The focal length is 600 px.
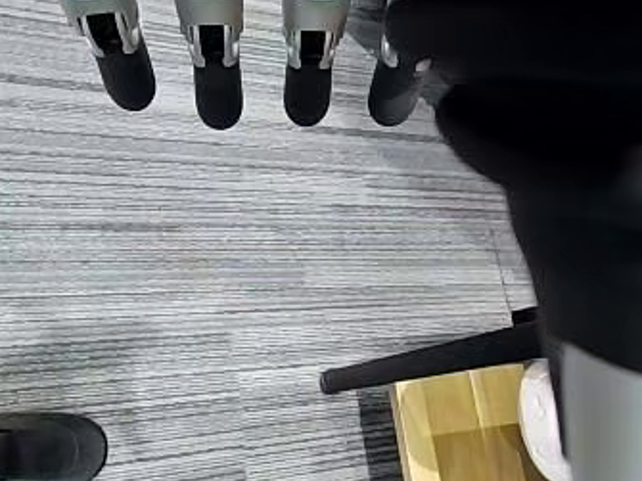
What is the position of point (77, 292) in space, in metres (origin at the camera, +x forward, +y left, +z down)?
(0.538, 0.227, 0.048)

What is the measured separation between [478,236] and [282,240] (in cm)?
26.3

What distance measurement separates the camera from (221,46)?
0.552 feet

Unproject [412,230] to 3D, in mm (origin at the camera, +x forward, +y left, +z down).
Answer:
(724, -107, -11)

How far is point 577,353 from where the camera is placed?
0.216 feet

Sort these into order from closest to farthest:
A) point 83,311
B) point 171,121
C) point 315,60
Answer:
point 315,60 → point 83,311 → point 171,121

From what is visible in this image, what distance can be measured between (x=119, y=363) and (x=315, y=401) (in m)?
0.201

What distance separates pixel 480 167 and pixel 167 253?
54.8 cm

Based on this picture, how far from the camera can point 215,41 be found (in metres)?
0.165

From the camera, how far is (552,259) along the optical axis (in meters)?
0.063

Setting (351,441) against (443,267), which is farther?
(443,267)

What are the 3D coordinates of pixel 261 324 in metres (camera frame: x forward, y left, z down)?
(0.610, 0.061, 0.086)

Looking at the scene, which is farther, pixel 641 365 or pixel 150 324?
pixel 150 324

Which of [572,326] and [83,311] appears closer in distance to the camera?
[572,326]

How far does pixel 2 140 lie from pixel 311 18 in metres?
0.484

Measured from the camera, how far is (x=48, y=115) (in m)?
0.570

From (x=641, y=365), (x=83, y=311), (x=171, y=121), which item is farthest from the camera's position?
(x=171, y=121)

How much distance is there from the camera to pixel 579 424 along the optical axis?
0.070 meters

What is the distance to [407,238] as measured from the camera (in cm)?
71.7

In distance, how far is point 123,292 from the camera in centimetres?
55.7

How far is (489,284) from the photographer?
2.462ft

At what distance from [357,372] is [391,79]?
0.425m

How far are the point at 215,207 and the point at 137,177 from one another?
0.087m
